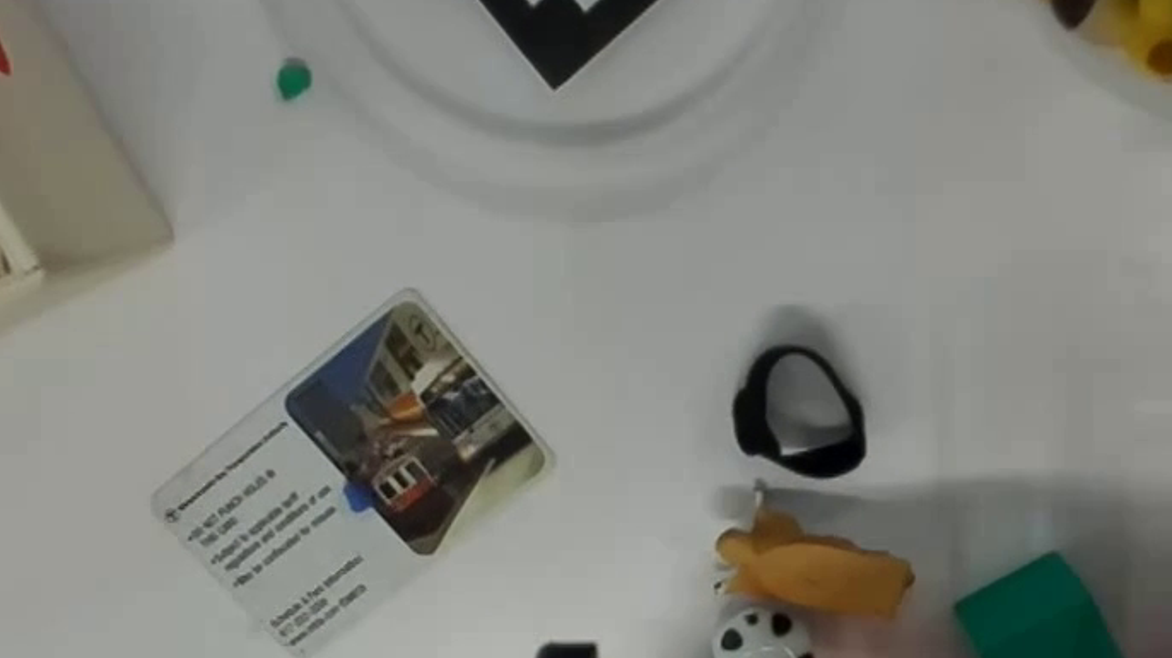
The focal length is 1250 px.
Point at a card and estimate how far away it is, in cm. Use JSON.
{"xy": [366, 469], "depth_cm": 30.1}
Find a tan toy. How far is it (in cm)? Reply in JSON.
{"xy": [807, 571], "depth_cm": 29.6}
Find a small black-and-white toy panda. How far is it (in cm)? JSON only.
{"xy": [761, 640], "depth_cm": 30.1}
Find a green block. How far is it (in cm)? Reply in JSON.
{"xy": [1034, 622], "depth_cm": 28.8}
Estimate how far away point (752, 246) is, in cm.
28.4
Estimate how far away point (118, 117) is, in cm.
27.3
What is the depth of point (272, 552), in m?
0.309
